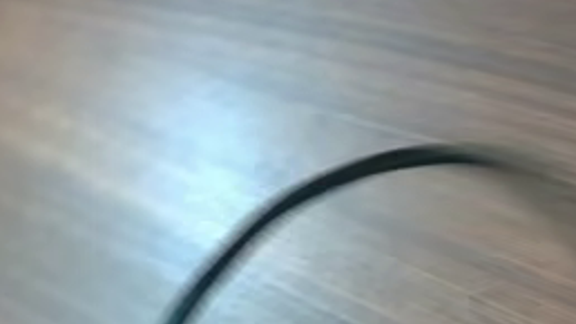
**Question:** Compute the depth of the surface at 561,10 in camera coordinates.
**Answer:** 41 cm

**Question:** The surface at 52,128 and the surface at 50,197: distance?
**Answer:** 5 cm

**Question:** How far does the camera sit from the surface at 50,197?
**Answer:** 48 cm

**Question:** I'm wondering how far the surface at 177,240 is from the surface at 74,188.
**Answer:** 9 cm

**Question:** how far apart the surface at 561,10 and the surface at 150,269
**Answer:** 27 cm

